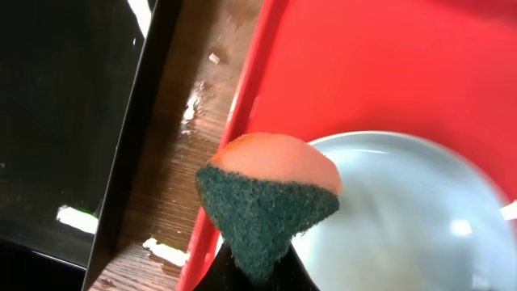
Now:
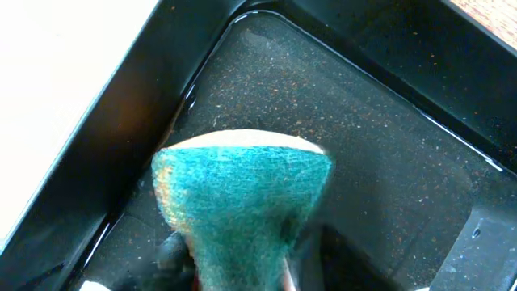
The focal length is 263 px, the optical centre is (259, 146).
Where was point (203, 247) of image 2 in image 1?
moved
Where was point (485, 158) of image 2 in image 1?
out of view
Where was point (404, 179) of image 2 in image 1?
out of view
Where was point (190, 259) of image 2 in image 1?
on the gripper
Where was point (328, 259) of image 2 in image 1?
on the gripper
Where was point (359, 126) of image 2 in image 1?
out of view
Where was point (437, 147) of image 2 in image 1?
out of view
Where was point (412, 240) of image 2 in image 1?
out of view
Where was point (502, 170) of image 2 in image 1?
out of view
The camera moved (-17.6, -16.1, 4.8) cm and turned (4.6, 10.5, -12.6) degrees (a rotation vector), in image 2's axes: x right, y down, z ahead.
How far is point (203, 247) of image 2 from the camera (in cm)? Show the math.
Match in image 1: it moved, so can't triangulate
Depth by eye ~ 7.7 cm
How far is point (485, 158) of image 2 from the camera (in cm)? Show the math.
Match in image 1: out of view, so can't triangulate
Depth by eye ~ 11.8 cm
